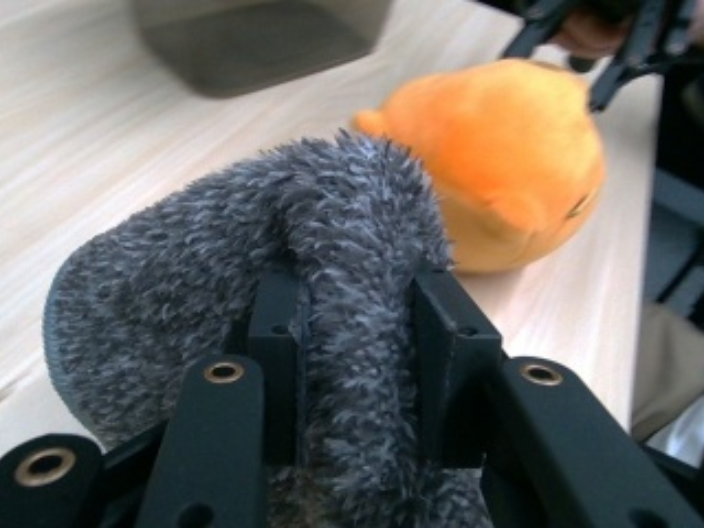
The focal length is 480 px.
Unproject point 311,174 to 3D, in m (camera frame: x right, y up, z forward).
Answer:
(-0.010, 0.020, 0.109)

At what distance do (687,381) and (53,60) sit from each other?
0.558 metres

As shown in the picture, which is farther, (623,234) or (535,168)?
(623,234)

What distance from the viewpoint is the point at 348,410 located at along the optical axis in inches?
3.27

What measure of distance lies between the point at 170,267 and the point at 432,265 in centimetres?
6.2

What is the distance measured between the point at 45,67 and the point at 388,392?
0.388m

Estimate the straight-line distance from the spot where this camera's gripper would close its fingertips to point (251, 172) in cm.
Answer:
3.8

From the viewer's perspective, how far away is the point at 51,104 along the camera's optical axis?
1.036ft

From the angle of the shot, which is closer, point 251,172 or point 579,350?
point 251,172

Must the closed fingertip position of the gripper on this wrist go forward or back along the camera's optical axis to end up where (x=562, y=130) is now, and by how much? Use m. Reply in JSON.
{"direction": "forward", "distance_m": 0.122}

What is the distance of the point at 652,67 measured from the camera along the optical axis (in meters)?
0.295

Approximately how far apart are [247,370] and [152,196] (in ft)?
0.798

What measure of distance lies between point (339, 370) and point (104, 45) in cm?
40.0

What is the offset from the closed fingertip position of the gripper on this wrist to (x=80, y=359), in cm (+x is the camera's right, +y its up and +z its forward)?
(-7.5, -1.9, 1.1)

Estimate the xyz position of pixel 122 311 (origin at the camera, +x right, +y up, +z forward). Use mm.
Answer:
(-60, -12, 119)

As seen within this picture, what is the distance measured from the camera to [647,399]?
398mm

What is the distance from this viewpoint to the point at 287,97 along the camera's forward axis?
37.5 cm

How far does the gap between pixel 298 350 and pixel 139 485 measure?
0.098ft

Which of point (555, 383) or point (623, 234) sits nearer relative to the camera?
point (555, 383)

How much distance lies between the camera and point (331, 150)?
0.382 ft

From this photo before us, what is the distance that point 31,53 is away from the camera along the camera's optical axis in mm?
346

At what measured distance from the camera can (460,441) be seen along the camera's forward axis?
82mm

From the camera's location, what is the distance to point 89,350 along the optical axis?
0.408 feet

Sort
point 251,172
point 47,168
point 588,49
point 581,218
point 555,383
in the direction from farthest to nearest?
point 588,49 > point 47,168 > point 581,218 > point 251,172 > point 555,383

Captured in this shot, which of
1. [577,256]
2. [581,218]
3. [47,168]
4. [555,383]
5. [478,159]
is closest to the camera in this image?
[555,383]

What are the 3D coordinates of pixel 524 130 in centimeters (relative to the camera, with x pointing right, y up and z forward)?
(8.0, 6.2, 23.1)

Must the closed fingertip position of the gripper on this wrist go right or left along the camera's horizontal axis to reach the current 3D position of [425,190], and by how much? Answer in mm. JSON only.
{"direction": "right", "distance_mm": 18}
